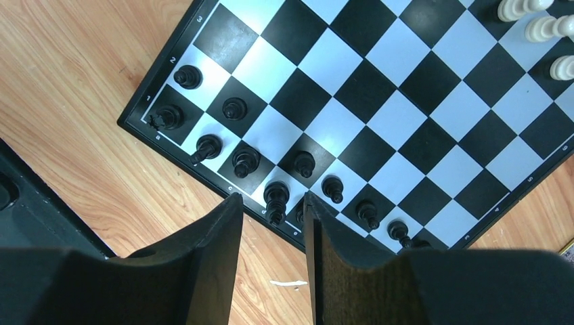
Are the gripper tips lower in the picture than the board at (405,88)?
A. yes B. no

A.

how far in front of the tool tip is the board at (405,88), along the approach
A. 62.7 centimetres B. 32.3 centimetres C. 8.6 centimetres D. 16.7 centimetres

C.

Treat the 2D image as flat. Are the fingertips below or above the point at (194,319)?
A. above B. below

A.

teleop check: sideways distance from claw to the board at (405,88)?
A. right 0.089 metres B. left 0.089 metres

A.

